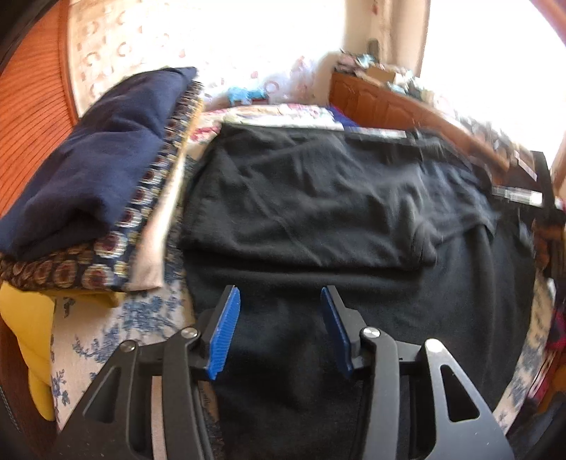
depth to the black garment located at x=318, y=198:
19.1 cm
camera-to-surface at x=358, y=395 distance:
9.0 cm
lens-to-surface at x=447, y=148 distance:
28.8 cm
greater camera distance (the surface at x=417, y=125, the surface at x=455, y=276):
the surface at x=417, y=125
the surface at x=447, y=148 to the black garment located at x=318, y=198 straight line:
31.2 cm
